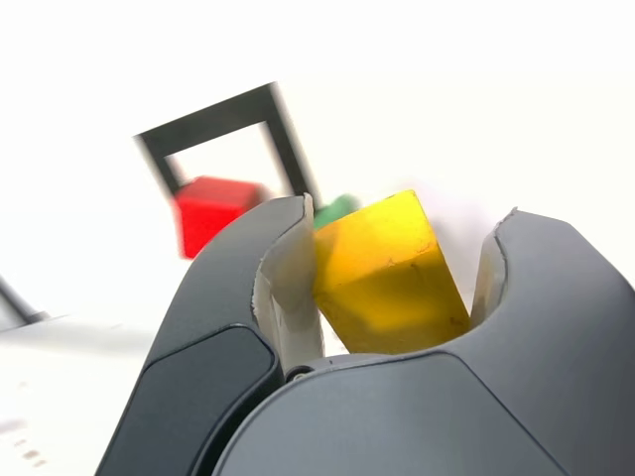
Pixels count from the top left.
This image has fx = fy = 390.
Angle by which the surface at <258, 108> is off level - 0 deg
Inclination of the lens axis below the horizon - 62 deg
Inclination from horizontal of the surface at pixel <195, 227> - 1 deg
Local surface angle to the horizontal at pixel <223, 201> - 88 deg
